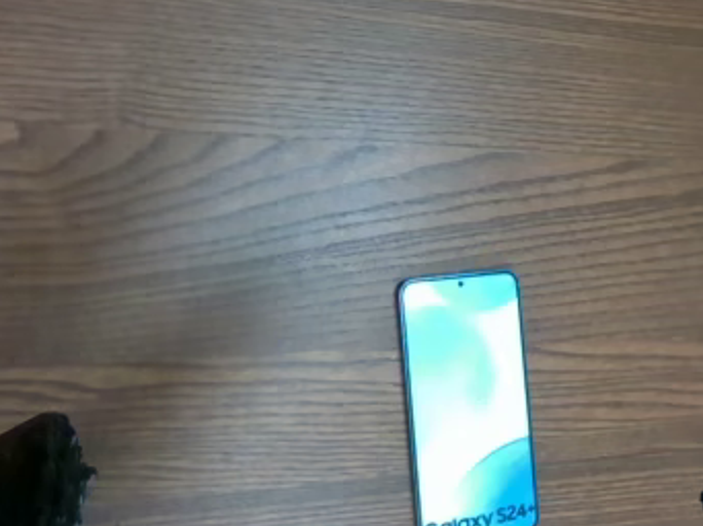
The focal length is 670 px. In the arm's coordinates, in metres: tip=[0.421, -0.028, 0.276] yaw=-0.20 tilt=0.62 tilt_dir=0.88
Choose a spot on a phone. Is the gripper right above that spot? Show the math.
Phone: at (461, 315)
Where the gripper would land: (241, 318)
Gap right in the picture ~ 0.126 m
Gap up in the picture ~ 0.001 m
Picture right, in the arm's axes = (cos(yaw), sin(yaw)) = (cos(-0.20), sin(-0.20)) = (0.980, -0.199)
Picture up, in the arm's axes = (-sin(yaw), cos(yaw)) = (0.199, 0.980)
Move = gap right * picture right + gap up * picture up = 0.126 * (0.980, -0.199) + 0.001 * (0.199, 0.980) = (0.124, -0.024) m
New position = tip + move = (0.421, -0.028) + (0.124, -0.024) = (0.545, -0.052) m
Distance to move = sqrt(0.124**2 + (-0.024)**2) = 0.126 m
Lined up (within 0.02 m)? 0.126 >= 0.02, so no
